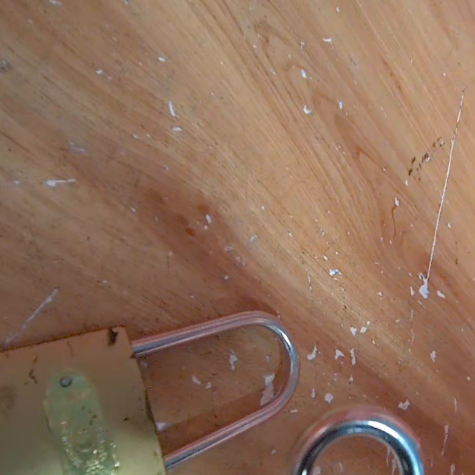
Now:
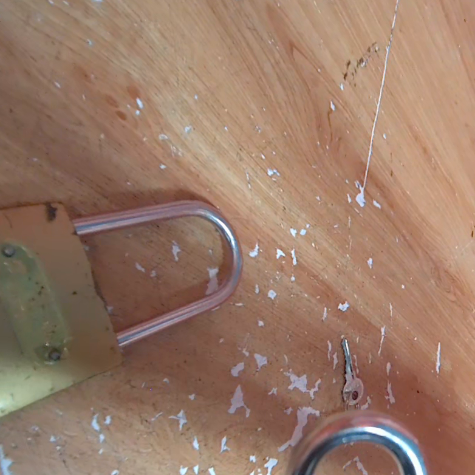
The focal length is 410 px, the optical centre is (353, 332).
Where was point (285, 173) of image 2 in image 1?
[347, 272]
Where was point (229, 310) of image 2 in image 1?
[284, 417]
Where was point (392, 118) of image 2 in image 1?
[457, 207]
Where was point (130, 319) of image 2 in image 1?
[182, 436]
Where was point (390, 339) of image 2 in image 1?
[455, 437]
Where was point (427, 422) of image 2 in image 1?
out of view
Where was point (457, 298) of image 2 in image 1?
out of view
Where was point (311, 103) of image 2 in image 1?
[376, 201]
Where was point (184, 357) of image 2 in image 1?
[234, 471]
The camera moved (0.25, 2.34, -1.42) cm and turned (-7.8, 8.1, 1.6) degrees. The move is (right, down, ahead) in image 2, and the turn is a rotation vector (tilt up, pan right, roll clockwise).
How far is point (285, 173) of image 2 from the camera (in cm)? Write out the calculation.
In image 1: (347, 272)
Lens distortion: small, but non-square pixels can throw off triangulation
Depth ≈ 23.8 cm
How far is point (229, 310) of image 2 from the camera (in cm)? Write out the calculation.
In image 1: (284, 417)
Lens distortion: small, but non-square pixels can throw off triangulation
Depth ≈ 20.9 cm
